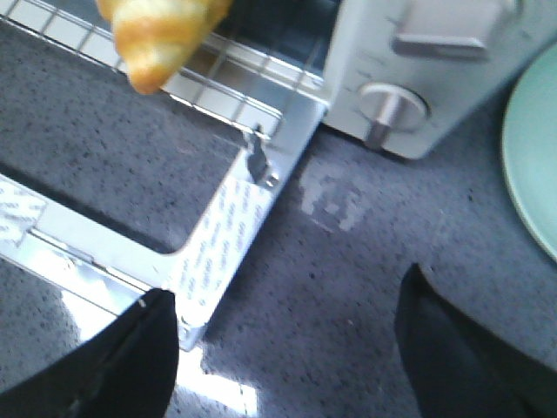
1. For the bread at (157, 32) to end up at the pale green plate at (531, 119), does it shift right or left?
right
2. With respect to the camera, is the pale green plate at (531, 119) moved farther or closer when it's brought to the bread at (157, 32)?
closer
3. Tell me whether the bread at (157, 32) needs to go down or up in the image to reach the pale green plate at (531, 119).
down
